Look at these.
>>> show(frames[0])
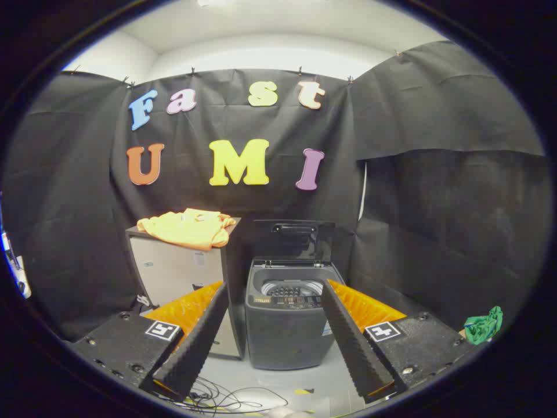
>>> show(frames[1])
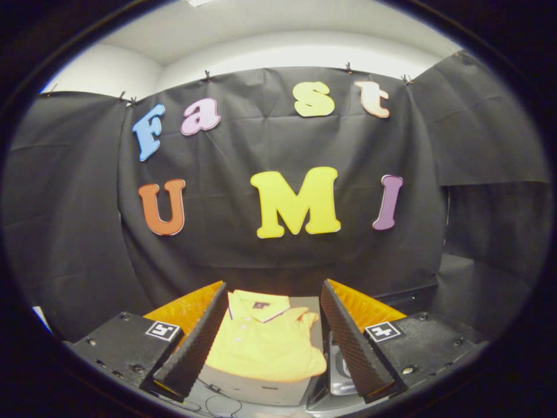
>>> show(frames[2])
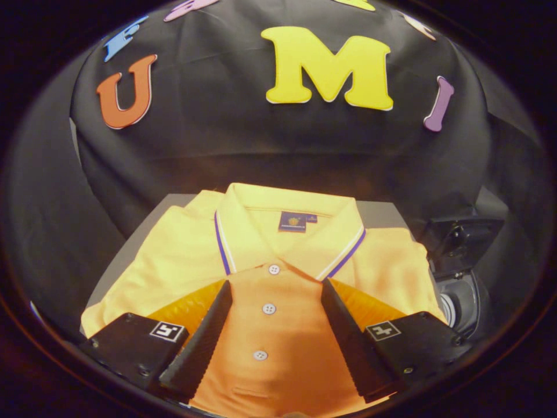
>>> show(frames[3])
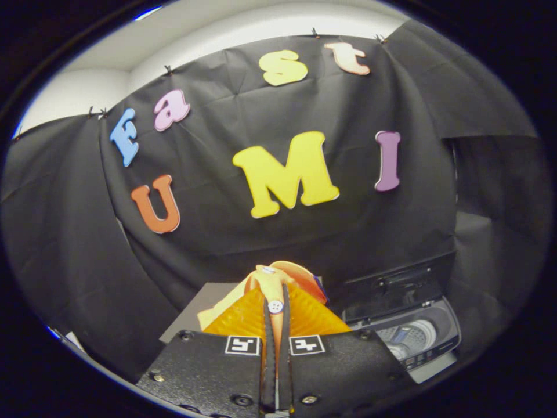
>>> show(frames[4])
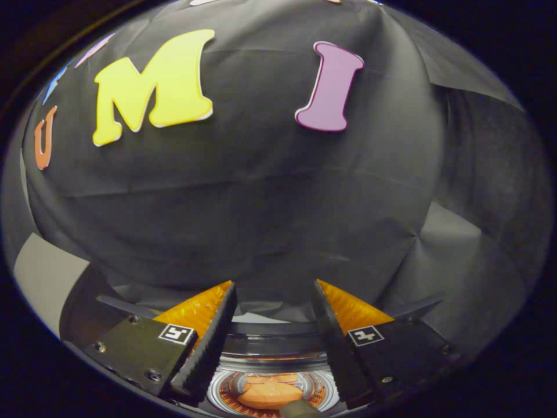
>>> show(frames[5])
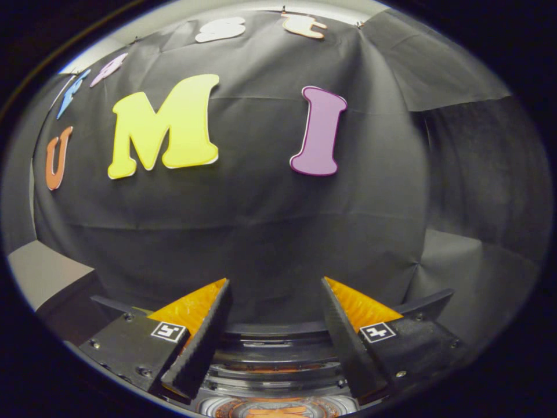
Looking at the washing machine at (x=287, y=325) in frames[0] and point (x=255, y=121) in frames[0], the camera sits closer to the washing machine at (x=287, y=325) in frames[0].
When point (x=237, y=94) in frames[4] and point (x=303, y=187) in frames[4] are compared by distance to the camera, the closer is point (x=237, y=94) in frames[4].
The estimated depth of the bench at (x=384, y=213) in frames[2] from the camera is 229mm.
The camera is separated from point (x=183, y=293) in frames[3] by 907mm.
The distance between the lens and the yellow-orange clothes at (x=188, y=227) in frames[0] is 570mm.
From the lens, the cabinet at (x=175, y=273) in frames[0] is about 534mm away.
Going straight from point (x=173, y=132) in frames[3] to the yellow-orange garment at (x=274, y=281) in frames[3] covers 785mm.
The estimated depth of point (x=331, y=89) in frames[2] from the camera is 389mm.
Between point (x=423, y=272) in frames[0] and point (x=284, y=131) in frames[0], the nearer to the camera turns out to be point (x=423, y=272) in frames[0].
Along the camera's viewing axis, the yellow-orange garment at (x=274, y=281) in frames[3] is 134mm out.
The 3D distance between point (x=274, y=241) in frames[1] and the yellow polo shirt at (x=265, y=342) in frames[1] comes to 553mm.
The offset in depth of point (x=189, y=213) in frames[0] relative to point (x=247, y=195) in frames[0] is -400mm.
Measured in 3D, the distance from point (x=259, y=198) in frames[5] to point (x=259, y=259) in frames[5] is 194mm.
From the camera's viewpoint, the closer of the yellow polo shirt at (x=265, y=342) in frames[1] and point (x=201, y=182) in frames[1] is the yellow polo shirt at (x=265, y=342) in frames[1].
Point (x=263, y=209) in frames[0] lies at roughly 1156mm from the camera.
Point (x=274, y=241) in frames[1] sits 813mm from the camera.
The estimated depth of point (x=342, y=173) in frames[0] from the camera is 1114mm.
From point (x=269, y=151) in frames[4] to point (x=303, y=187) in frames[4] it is 137mm.
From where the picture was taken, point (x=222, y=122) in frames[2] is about 476mm away.
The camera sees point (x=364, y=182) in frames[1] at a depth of 752mm.
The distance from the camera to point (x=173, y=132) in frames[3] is 623mm.
